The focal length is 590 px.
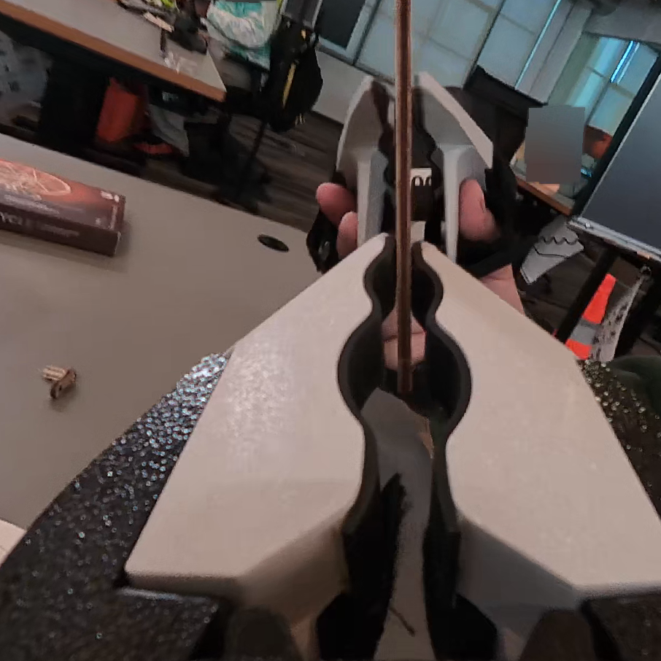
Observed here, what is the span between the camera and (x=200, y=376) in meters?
0.095

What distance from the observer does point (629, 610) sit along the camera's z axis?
0.059 m

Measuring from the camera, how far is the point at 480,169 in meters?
0.233

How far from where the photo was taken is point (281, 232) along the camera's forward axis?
68.2 centimetres

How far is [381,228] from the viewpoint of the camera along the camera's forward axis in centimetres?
24.1

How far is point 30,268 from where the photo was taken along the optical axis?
16.17 inches

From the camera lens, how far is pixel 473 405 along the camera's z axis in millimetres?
85

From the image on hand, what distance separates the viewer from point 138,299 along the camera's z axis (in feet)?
1.406
